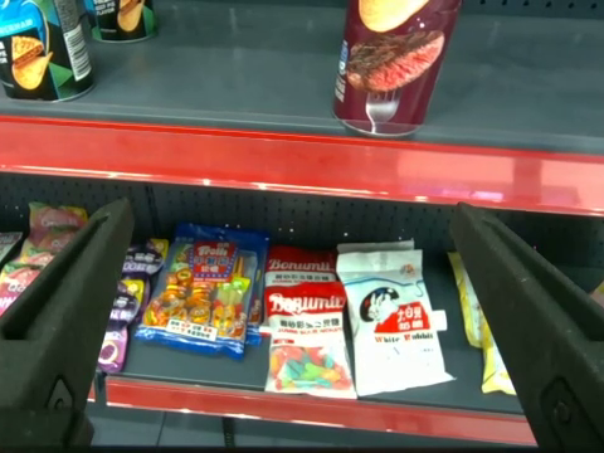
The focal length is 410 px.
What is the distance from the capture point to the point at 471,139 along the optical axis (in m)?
0.285

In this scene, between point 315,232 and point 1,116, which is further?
point 315,232

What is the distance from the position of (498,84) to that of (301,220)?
41.9 centimetres

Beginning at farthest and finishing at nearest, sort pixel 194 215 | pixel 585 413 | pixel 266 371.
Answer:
pixel 194 215, pixel 266 371, pixel 585 413

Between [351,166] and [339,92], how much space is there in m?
0.052

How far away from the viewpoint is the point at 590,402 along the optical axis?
7.9 centimetres

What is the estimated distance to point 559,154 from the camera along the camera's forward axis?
0.286m

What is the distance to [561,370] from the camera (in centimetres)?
8.6

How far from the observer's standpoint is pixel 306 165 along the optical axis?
286 mm

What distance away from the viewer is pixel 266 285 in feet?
2.194

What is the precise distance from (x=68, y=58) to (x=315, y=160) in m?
0.194

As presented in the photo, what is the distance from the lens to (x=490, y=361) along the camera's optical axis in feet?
2.027

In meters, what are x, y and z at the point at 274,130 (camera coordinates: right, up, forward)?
(-0.019, 0.066, 0.283)

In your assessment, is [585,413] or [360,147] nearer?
[585,413]

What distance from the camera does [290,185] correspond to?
290 millimetres

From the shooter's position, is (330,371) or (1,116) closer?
(1,116)

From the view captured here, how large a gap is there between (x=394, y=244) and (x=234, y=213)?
0.283 meters

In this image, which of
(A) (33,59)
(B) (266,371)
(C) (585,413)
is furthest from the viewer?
(B) (266,371)

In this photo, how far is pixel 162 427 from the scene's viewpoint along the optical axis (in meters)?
0.867

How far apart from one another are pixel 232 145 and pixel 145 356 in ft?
1.396

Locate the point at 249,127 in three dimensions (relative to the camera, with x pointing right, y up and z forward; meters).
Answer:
(-0.037, 0.068, 0.282)

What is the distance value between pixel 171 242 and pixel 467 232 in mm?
694

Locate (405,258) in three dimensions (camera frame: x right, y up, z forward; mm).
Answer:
(166, -53, 685)
